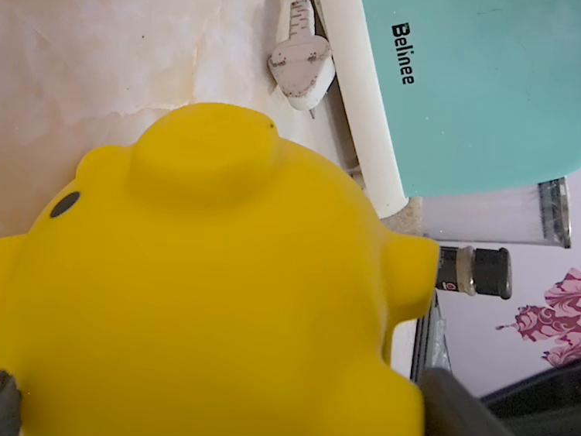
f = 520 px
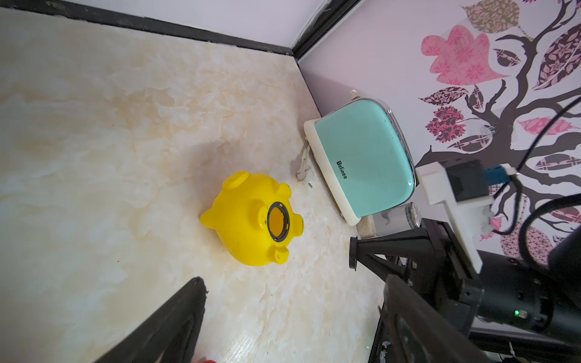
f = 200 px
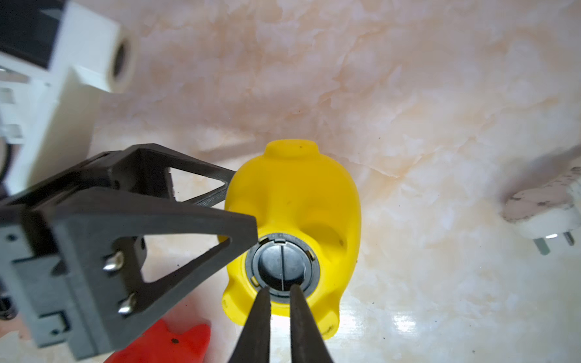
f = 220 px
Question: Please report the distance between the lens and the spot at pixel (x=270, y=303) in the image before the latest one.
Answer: approx. 32.1 cm

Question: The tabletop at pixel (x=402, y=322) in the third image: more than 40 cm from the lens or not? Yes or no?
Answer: no

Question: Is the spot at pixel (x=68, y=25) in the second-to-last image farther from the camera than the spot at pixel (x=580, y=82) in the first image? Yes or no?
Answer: no

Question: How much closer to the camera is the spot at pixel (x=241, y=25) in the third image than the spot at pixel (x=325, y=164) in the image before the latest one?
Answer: 28.2 cm

